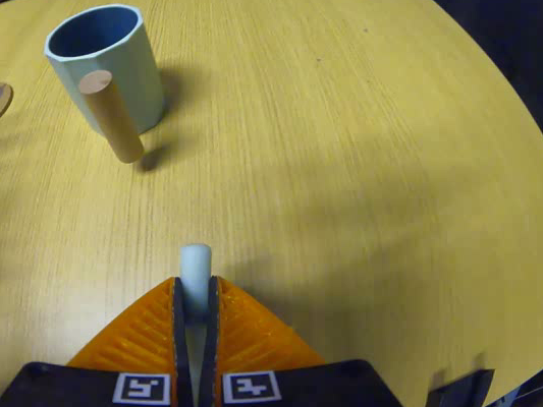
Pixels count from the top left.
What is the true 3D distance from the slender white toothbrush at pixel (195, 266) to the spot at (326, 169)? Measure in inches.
Around 5.7 inches.
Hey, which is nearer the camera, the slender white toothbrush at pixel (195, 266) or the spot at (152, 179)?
The slender white toothbrush at pixel (195, 266) is in front.
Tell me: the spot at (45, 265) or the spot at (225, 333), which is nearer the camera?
I'd say the spot at (225, 333).
